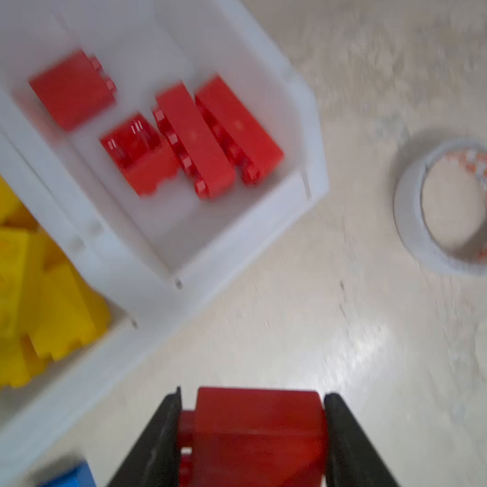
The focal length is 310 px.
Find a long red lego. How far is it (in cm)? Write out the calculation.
Position in the image: (254, 154)
Opposite edges: (199, 90), (269, 173)
Apparent size = sqrt((269 - 199)^2 + (173 - 90)^2) = 109 px
Real size ≈ 6.3 cm
Distance from the camera = focal length * real size / apparent size = 310 * 6.3 / 109 = 17.9 cm
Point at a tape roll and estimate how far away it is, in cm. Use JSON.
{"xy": [475, 156], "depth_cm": 23.0}
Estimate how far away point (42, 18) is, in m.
0.17
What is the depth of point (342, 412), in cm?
8.2
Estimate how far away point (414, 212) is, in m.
0.21
